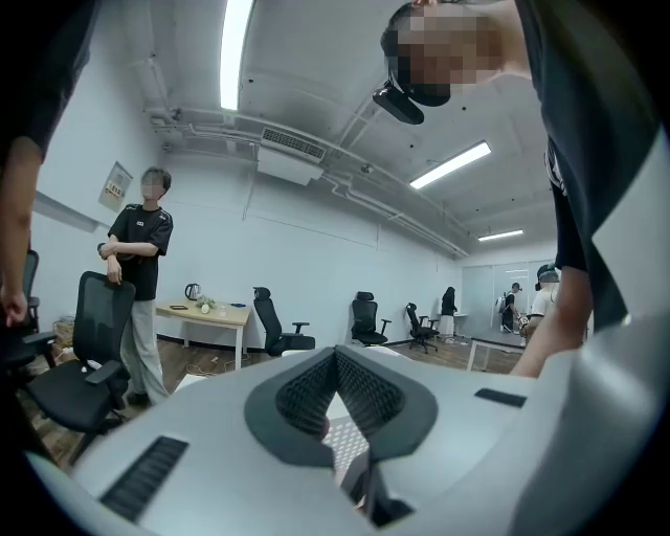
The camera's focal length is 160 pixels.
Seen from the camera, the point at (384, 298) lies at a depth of 3.47 metres.
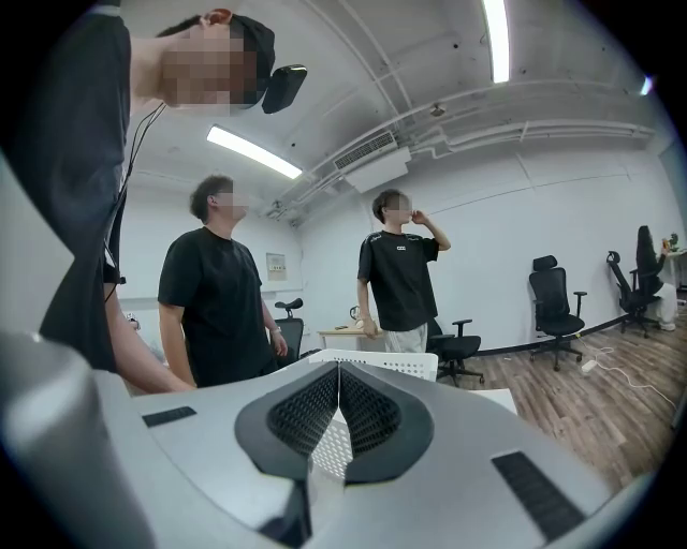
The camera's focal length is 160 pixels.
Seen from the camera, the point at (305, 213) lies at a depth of 3.57 metres.
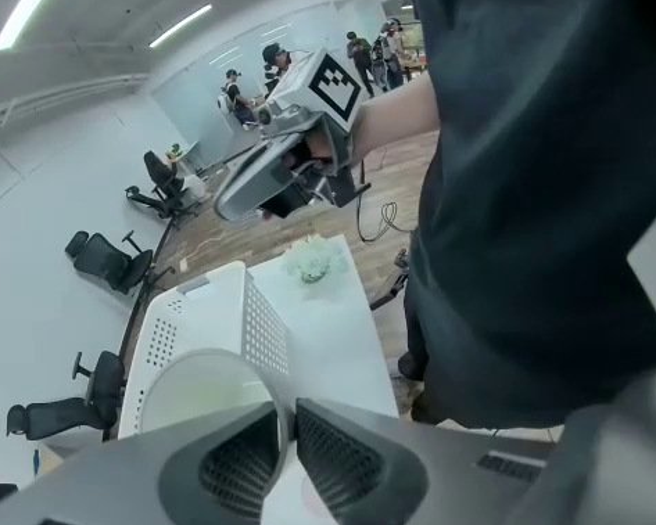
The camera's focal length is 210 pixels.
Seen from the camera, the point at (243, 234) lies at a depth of 2.28 metres.
